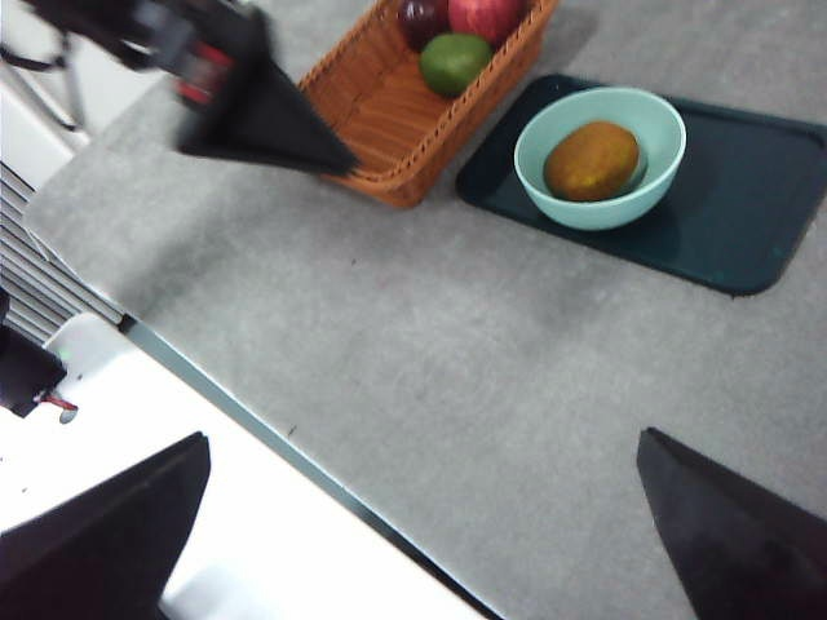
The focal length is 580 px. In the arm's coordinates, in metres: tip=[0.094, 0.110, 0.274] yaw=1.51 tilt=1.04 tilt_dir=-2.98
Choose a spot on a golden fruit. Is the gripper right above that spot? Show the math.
Golden fruit: at (593, 160)
Spot straight below the gripper: below the image
Offset right in the image ≈ 0.060 m
Offset up in the image ≈ 0.300 m
Image right, in the arm's axes = (cos(yaw), sin(yaw)) = (cos(1.51), sin(1.51)) = (0.061, 0.998)
Image up, in the arm's axes = (-sin(yaw), cos(yaw)) = (-0.998, 0.061)
Move = offset right · image right + offset up · image up = 0.060 · (0.061, 0.998) + 0.300 · (-0.998, 0.061) = (-0.296, 0.078) m
New position = tip + move = (0.094, 0.110) + (-0.296, 0.078) = (-0.202, 0.188) m
Distance to move = √((-0.296)² + 0.078²) = 0.306 m
Lined up (within 0.02 m)? 0.306 ≥ 0.02, so no
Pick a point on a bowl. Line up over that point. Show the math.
Bowl: at (655, 141)
Spot straight below the gripper: below the image
Offset right in the image ≈ 0.108 m
Offset up in the image ≈ 0.320 m
Image right, in the arm's axes = (cos(yaw), sin(yaw)) = (cos(1.51), sin(1.51)) = (0.061, 0.998)
Image up, in the arm's axes = (-sin(yaw), cos(yaw)) = (-0.998, 0.061)
Move = offset right · image right + offset up · image up = 0.108 · (0.061, 0.998) + 0.320 · (-0.998, 0.061) = (-0.313, 0.127) m
New position = tip + move = (0.094, 0.110) + (-0.313, 0.127) = (-0.219, 0.237) m
Distance to move = √((-0.313)² + 0.127²) = 0.338 m
Lined up already (within 0.02 m)? 0.338 ≥ 0.02, so no
